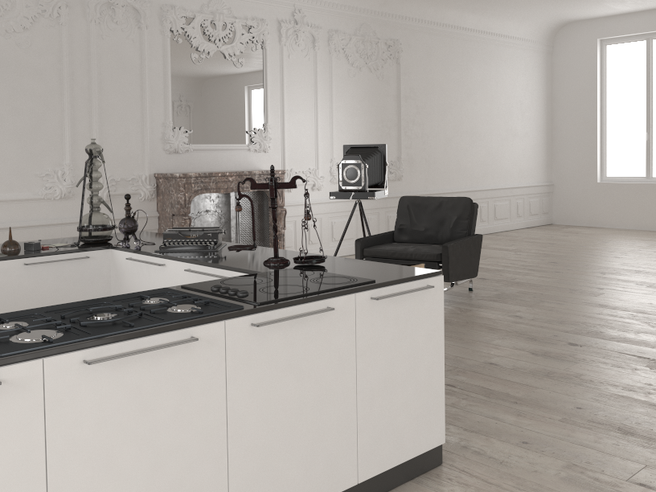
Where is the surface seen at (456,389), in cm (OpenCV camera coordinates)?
(76, 85, 437)

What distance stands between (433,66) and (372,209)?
2.62 m

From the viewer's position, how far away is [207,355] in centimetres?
236

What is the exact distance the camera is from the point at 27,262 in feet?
12.9

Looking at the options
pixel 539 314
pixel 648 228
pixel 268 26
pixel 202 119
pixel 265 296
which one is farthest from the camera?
pixel 648 228

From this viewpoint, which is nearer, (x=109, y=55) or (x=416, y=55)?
(x=109, y=55)

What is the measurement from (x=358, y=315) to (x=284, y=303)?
39 centimetres

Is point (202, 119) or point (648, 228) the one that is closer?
point (202, 119)

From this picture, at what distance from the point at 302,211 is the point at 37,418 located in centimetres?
739

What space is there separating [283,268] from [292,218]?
232 inches

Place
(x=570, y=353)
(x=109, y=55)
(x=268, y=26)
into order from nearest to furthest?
(x=570, y=353) → (x=109, y=55) → (x=268, y=26)

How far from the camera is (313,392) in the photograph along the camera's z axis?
272cm

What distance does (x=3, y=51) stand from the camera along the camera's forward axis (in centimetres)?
648

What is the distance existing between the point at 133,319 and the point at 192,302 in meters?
0.29

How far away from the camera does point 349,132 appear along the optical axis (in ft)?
32.2

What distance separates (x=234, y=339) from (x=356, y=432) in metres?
0.76

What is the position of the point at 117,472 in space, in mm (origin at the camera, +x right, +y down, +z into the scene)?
(-628, 672, 2168)

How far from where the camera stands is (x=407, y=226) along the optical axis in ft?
24.4

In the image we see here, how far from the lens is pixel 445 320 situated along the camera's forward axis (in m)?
6.12

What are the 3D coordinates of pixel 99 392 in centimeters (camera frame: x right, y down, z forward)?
(-67, 43, 210)

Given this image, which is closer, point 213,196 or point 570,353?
point 570,353

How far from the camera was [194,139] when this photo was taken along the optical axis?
8.06 metres

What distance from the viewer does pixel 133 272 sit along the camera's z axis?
4107 millimetres
